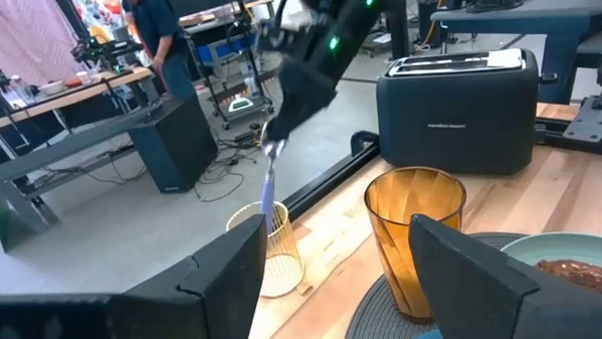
Tell me the distance between the camera and the surface at x=50, y=192. Answer: 3.0 metres
checking depth order, the surface at x=181, y=52 or the surface at x=122, y=224 nearer the camera? Answer: The surface at x=122, y=224
Camera distance of the surface at x=130, y=233? Answer: 2.2 metres
Which is nearer in depth, the surface at x=15, y=80 or the surface at x=282, y=320? Answer: The surface at x=282, y=320
How far does the camera sit from the surface at x=503, y=99? Answer: 0.5 metres
how far is the surface at x=181, y=52 from the surface at x=282, y=320 in real life Answer: 3.1 metres
